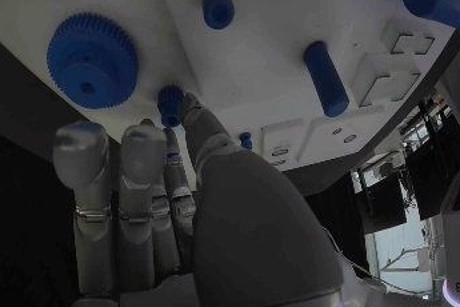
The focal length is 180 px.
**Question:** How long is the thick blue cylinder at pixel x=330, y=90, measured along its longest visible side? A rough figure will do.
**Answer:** roughly 4 centimetres

